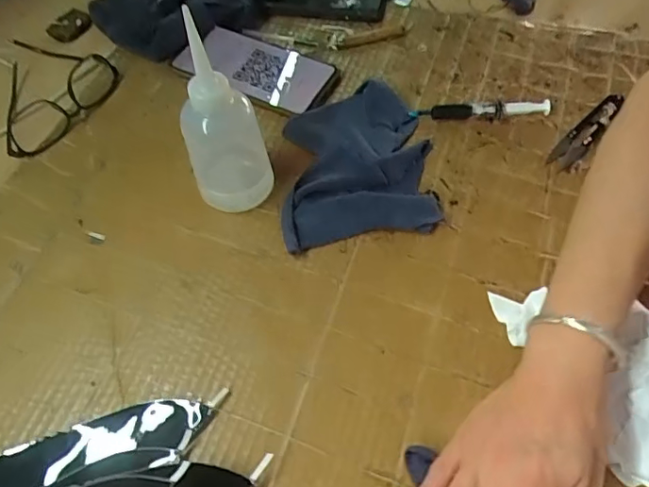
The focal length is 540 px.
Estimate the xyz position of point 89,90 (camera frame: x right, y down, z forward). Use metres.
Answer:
(-0.232, -0.151, 0.531)

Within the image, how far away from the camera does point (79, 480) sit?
1.132 ft

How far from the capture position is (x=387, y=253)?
1.442 ft

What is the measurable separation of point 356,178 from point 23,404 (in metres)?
0.307

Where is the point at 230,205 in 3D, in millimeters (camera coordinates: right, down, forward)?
(-79, -32, 454)

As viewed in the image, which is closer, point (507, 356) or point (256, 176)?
point (507, 356)

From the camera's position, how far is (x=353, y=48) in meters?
0.558

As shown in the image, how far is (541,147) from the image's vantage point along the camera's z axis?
1.599ft

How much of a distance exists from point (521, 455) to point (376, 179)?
242 mm

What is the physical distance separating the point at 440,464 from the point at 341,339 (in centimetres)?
11.1

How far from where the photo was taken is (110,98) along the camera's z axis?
536 mm

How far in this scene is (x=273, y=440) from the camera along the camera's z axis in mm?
368

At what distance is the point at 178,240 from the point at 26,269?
12.5cm

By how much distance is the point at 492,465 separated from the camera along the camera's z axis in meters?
0.318

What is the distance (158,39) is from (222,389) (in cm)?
37.2

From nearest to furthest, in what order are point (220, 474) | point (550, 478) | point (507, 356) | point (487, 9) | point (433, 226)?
point (550, 478) → point (220, 474) → point (507, 356) → point (433, 226) → point (487, 9)

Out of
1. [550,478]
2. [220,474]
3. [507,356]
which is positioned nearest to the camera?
[550,478]

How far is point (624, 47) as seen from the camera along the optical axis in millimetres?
549

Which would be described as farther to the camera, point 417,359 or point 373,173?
point 373,173

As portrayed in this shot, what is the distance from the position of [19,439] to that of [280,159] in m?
0.298

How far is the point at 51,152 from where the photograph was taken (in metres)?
0.503

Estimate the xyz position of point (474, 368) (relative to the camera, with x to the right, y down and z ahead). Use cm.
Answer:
(10.8, 9.0, 38.9)

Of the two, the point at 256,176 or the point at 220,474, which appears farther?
the point at 256,176
